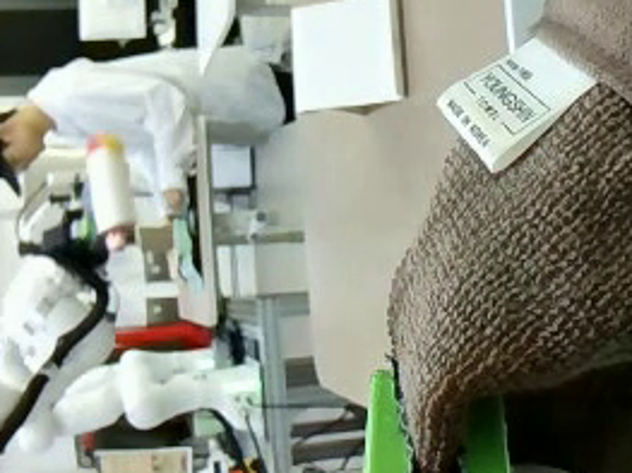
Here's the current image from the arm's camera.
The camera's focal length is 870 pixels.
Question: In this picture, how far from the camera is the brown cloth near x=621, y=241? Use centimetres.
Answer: 11.7 centimetres

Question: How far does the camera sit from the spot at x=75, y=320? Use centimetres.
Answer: 129.8 centimetres

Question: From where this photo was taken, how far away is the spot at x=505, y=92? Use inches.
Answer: 5.1 inches

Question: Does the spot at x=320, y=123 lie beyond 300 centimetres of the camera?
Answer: no

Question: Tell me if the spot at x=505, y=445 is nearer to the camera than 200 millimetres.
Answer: yes

